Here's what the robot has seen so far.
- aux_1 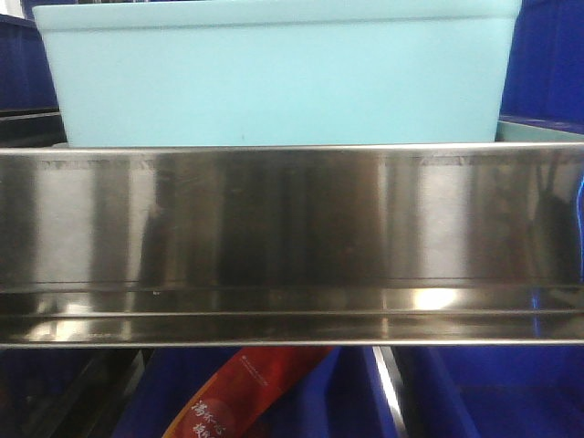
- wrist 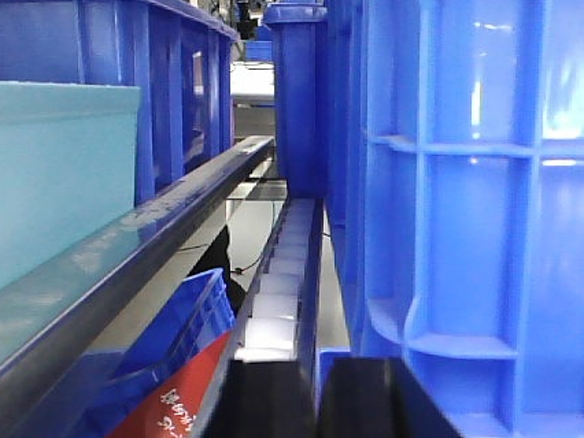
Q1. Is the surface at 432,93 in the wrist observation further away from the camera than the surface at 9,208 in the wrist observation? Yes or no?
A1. No

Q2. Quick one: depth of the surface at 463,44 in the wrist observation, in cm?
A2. 18.6 cm

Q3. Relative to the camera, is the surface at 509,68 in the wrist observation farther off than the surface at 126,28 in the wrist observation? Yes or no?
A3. No

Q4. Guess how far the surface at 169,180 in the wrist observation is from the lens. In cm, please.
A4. 57.8 cm

